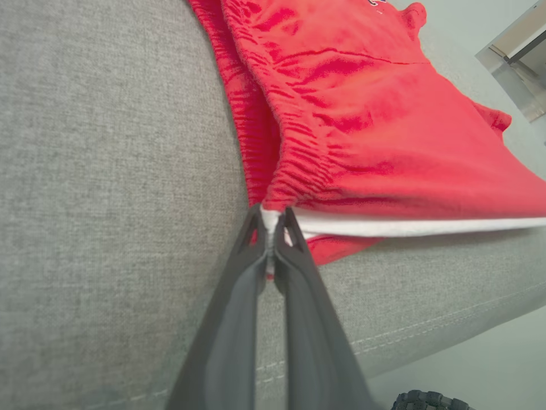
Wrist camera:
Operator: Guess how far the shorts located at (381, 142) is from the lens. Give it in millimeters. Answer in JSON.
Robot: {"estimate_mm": 165}
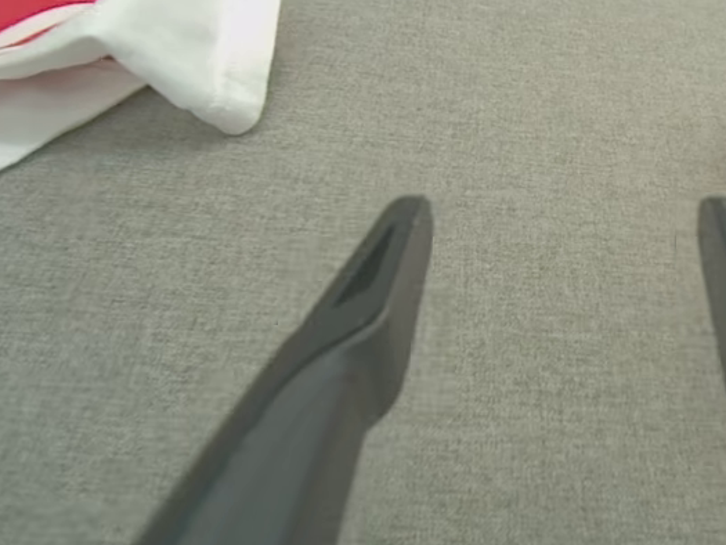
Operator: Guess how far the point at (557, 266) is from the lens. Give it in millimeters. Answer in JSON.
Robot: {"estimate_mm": 210}
